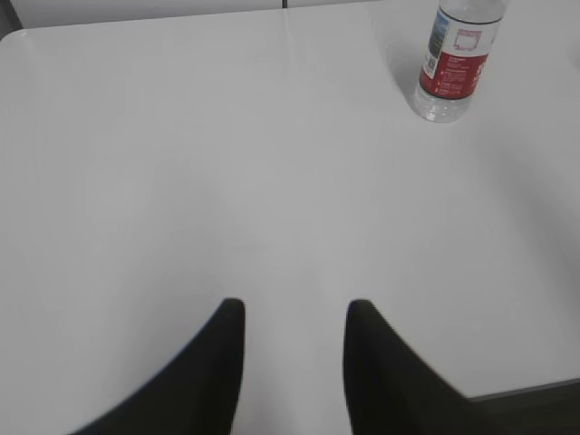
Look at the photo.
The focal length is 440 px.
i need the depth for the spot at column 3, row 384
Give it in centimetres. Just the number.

30.2

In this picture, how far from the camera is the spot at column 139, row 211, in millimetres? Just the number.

396

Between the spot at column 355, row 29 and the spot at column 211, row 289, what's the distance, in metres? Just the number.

0.406

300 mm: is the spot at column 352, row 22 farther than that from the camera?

yes

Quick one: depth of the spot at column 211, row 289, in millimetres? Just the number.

346

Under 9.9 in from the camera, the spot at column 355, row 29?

no

